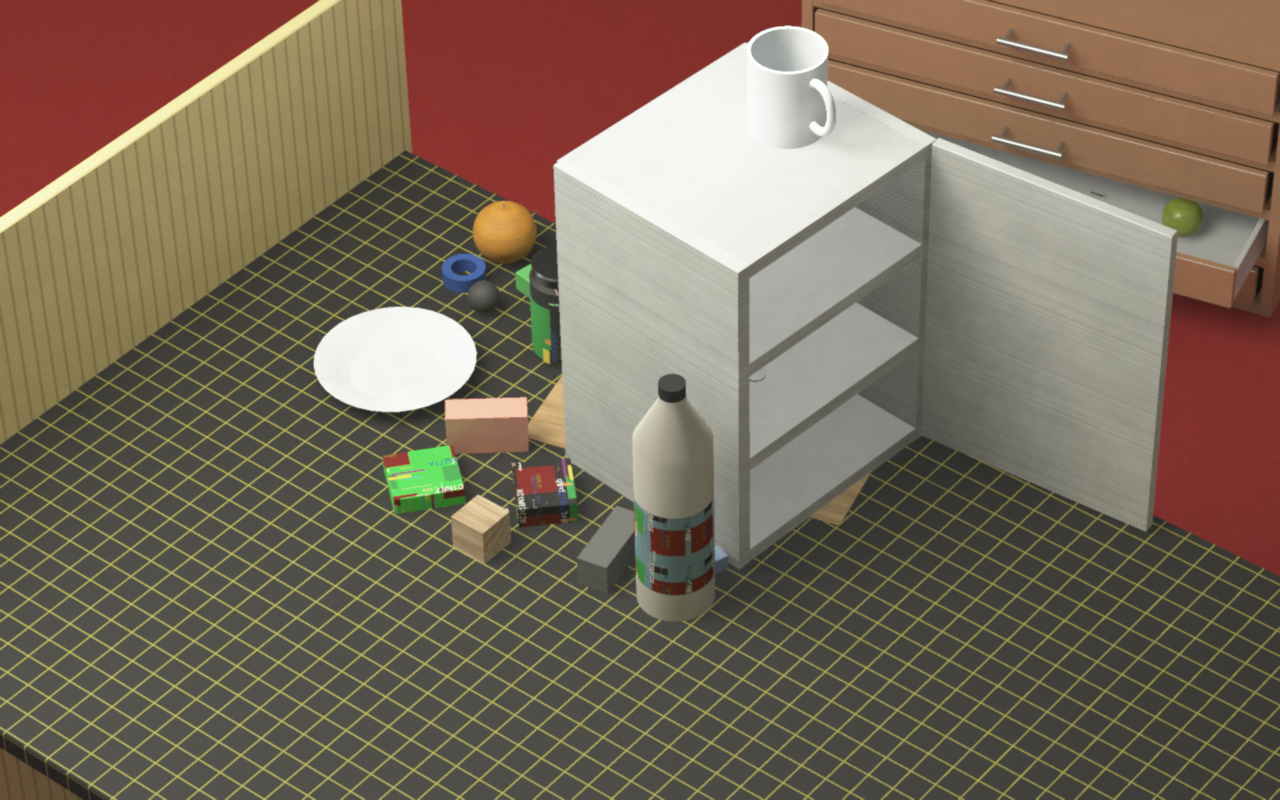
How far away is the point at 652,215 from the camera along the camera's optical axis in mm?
4229

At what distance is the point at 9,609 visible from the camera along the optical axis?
14.447ft

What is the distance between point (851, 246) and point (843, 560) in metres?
0.355

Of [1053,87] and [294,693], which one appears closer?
[294,693]

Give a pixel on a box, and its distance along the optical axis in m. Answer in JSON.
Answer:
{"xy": [424, 479], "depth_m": 4.521}

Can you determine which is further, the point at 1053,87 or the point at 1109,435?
the point at 1053,87

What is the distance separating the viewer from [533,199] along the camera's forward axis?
19.939ft

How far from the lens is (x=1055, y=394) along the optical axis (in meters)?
4.423

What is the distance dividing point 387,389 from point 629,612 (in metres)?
0.480

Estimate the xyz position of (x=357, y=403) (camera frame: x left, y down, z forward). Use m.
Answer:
(0.332, 0.004, 4.629)

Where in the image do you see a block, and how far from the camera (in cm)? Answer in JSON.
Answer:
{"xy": [608, 552], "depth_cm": 439.6}

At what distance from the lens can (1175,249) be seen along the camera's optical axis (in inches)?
165.60

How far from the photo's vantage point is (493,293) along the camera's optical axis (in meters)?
4.761

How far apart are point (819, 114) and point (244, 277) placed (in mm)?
887

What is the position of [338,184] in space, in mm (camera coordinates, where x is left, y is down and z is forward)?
(379, -271, 4950)

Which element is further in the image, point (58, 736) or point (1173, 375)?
point (1173, 375)

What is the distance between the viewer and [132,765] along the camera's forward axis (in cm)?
421.6

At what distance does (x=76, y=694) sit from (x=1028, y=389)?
43.92 inches

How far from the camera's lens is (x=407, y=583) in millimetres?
4423
